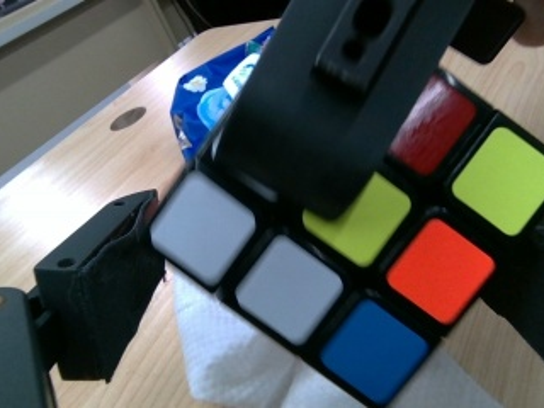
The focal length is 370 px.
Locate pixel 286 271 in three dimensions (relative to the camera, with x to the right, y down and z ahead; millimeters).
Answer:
(3, 14, 80)

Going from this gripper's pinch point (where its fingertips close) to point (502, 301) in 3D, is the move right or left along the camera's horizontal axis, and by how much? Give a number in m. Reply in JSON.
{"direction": "right", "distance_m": 0.041}

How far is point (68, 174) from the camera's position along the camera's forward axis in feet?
1.300

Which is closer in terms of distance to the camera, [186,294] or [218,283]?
[218,283]

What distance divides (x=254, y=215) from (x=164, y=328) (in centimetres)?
15.5

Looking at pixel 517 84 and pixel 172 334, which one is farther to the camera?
pixel 517 84

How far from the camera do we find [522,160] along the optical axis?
6.6cm

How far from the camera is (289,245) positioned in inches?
3.12

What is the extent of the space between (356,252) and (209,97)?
263 millimetres

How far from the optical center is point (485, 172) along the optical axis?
0.217ft

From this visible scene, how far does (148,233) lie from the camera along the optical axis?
0.239 feet

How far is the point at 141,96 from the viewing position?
1.611 ft

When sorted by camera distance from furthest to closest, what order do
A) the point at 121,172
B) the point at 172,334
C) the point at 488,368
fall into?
the point at 121,172, the point at 172,334, the point at 488,368

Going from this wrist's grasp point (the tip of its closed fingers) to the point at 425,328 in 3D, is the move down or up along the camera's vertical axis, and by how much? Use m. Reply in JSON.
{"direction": "down", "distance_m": 0.022}

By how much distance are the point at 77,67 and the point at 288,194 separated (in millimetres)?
1745

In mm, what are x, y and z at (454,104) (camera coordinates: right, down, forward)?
(32, -17, 64)

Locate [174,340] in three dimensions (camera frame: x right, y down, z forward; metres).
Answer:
(-0.052, 0.074, 0.198)

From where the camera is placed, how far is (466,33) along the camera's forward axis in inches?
4.48

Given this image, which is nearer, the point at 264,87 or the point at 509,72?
the point at 264,87

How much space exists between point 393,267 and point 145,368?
0.168 metres

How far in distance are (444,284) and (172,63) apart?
0.552 metres

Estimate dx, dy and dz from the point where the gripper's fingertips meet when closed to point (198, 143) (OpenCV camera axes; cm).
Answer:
(-6.3, -4.5, 15.2)

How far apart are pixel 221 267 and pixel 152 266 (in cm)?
1.8

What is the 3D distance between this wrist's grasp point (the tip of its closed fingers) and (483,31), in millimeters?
77

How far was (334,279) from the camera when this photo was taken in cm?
7.9

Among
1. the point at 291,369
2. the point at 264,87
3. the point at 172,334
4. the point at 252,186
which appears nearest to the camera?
the point at 264,87

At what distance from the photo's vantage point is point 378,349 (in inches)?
2.88
